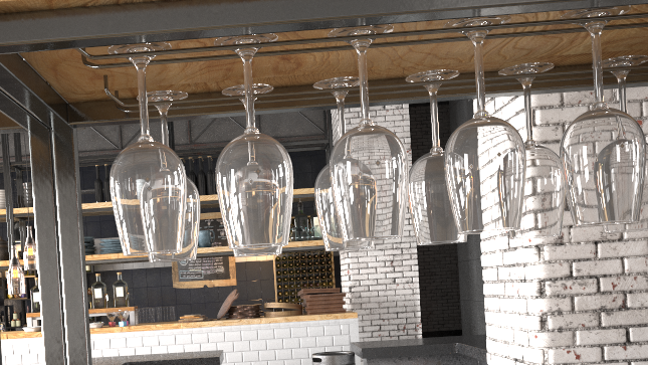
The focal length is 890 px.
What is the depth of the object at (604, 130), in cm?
113.1
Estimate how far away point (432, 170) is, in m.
1.37
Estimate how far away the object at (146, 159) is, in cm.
116.1
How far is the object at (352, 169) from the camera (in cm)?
143.2
